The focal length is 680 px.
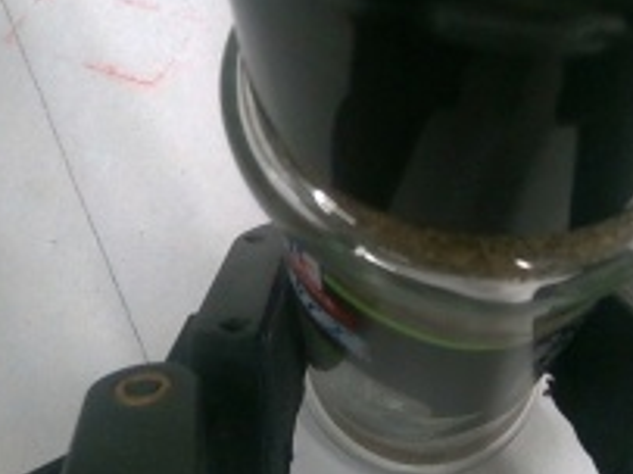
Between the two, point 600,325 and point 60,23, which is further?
point 60,23

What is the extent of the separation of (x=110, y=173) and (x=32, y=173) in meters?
0.017

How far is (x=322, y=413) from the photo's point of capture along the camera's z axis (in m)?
0.110

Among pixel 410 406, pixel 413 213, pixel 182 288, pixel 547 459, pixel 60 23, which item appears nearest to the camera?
pixel 413 213

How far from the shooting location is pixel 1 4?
0.580ft

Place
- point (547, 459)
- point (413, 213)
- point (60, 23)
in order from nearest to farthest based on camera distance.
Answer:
point (413, 213) < point (547, 459) < point (60, 23)

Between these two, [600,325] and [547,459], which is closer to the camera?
[600,325]

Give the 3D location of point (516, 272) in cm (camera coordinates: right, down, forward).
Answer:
(1.3, 0.2, 4.2)

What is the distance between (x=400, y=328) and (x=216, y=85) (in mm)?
121

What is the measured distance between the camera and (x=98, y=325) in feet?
0.434

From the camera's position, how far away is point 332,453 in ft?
0.379

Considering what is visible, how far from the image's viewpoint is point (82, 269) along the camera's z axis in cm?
13.8

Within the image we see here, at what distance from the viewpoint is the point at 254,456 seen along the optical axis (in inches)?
2.59

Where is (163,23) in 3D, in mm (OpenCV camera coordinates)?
(-37, -53, 170)

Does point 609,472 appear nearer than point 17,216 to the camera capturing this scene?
Yes

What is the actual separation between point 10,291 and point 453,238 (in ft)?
0.387

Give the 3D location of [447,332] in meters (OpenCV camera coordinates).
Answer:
(0.010, 0.007, 0.049)

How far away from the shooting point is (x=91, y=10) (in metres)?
0.174

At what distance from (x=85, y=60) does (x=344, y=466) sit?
11.2cm

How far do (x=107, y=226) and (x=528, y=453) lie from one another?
0.305ft

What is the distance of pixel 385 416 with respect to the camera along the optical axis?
76 mm

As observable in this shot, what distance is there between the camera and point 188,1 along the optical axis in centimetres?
17.4
